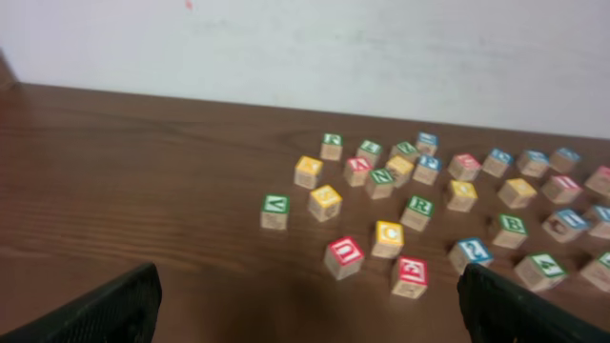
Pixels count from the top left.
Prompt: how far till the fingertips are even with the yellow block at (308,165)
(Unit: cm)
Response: Around 32.2 cm forward.

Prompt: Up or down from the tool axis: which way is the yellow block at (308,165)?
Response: Go down.

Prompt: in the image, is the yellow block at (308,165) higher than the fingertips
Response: Yes.

